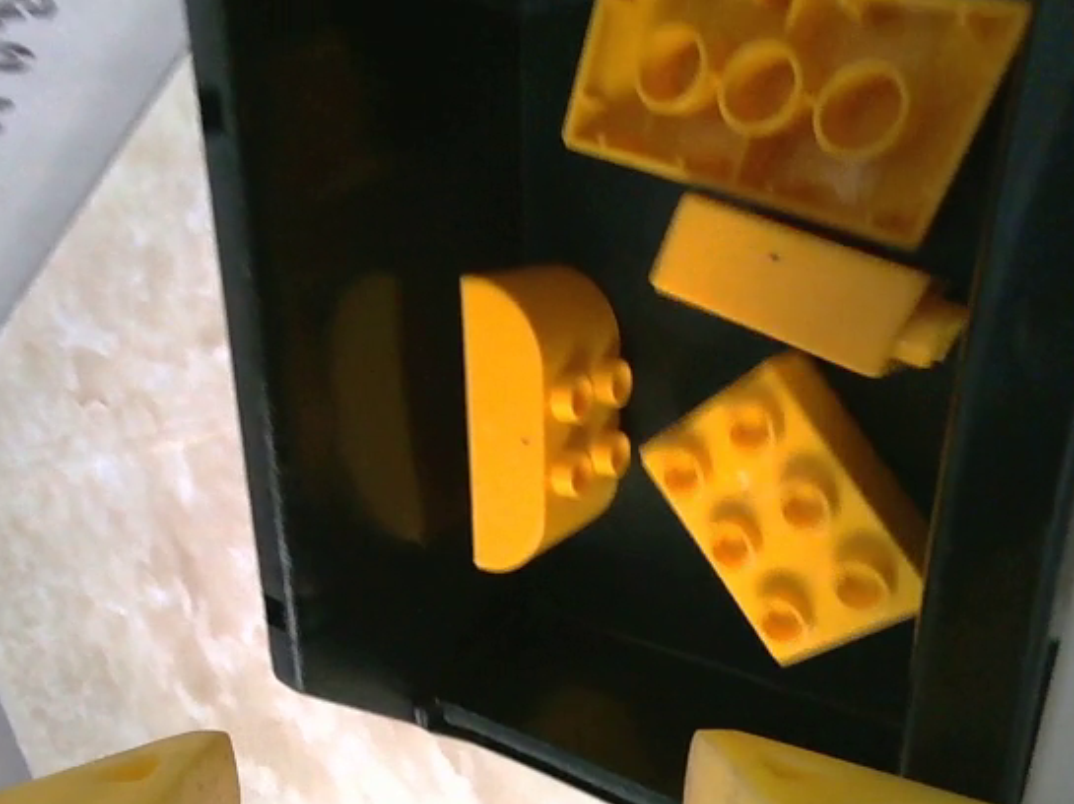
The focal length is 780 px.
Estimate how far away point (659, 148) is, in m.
0.125
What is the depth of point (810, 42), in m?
0.110
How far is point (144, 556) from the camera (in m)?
0.364
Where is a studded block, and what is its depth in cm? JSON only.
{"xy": [783, 505], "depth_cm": 13.6}
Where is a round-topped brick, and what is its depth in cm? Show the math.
Location: (538, 418)
Opposite edges: (543, 266), (555, 544)
Apparent size = √((555 − 543)² + (544 − 266)²) = 278 px
Real size ≈ 5.9 cm
Depth = focal length × real size / apparent size = 780 × 5.9 / 278 = 16.6 cm
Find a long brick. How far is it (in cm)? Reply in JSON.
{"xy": [793, 83], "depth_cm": 11.1}
